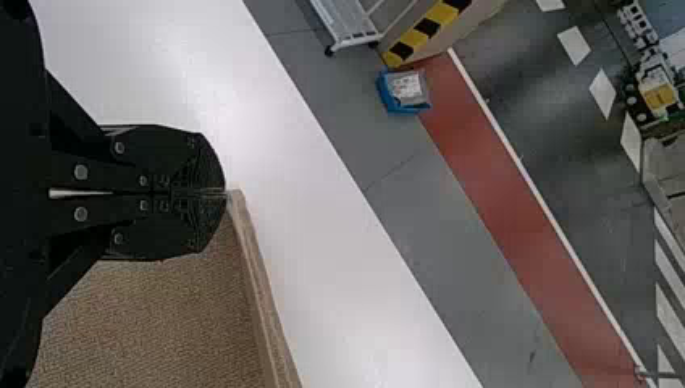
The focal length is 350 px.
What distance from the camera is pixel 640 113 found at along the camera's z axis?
658.9 centimetres

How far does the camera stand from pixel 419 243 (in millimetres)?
1628

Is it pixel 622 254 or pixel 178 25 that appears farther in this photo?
pixel 622 254

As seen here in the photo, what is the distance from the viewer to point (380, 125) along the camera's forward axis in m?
1.77

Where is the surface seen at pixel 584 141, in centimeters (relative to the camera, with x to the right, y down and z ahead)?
(277.9, -58.8, 399.2)

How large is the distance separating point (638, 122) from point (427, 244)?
7.38m

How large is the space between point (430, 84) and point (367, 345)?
2.19 metres

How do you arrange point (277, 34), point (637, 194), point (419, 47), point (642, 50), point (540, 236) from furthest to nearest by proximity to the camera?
point (642, 50)
point (637, 194)
point (540, 236)
point (419, 47)
point (277, 34)

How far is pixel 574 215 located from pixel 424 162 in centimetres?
191.3

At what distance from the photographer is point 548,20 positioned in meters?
5.25

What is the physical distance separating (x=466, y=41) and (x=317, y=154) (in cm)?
306.1

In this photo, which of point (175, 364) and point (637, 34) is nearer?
point (175, 364)

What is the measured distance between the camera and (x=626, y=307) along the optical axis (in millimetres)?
2914

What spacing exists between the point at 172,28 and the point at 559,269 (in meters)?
2.79

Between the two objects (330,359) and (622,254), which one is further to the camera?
(622,254)

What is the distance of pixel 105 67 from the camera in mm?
252

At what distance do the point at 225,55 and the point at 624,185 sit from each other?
5511mm

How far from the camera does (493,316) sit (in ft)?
5.83

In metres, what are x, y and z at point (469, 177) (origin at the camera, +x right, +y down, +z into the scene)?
(0.769, -0.094, 2.123)

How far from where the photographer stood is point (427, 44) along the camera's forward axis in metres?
1.97

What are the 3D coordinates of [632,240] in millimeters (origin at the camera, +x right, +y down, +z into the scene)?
(3108, 511, 3712)

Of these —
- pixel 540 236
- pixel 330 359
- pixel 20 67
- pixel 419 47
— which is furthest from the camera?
pixel 540 236

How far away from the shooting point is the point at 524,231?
7.576 ft
